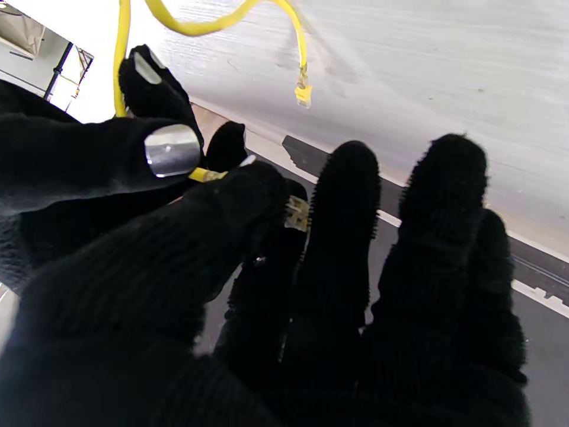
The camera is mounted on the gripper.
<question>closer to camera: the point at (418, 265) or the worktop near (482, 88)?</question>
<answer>point at (418, 265)</answer>
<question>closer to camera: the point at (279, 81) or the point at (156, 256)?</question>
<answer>point at (156, 256)</answer>
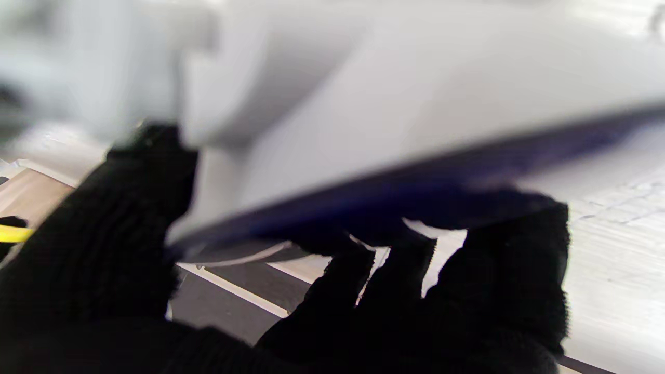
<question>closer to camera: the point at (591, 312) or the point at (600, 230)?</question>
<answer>point at (600, 230)</answer>
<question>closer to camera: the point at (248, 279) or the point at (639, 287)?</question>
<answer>point at (639, 287)</answer>
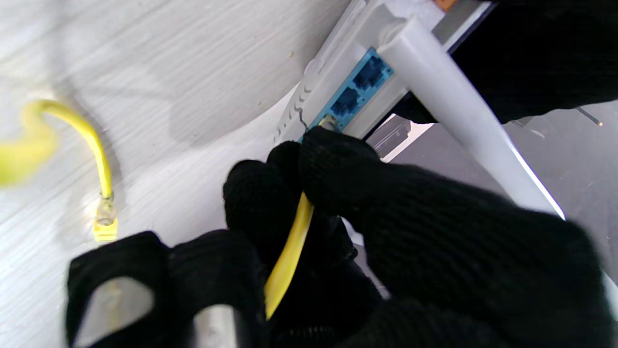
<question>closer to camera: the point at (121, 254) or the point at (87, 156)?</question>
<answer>point at (121, 254)</answer>
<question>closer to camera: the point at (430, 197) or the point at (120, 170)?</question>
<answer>point at (430, 197)</answer>
